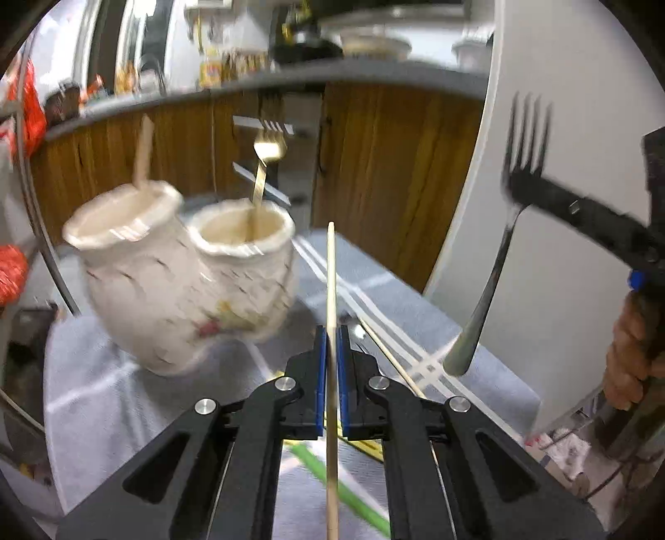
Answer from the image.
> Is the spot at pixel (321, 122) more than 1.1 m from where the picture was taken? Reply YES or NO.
NO.
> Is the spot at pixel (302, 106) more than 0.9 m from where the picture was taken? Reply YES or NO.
NO.
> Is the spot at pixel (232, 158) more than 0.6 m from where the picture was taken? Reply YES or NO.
YES.
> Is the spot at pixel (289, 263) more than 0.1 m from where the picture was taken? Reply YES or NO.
YES.
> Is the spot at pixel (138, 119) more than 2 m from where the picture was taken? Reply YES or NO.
NO.
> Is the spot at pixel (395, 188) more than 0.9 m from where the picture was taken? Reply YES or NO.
NO.
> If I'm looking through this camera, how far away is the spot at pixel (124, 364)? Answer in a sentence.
It's 0.164 m away.
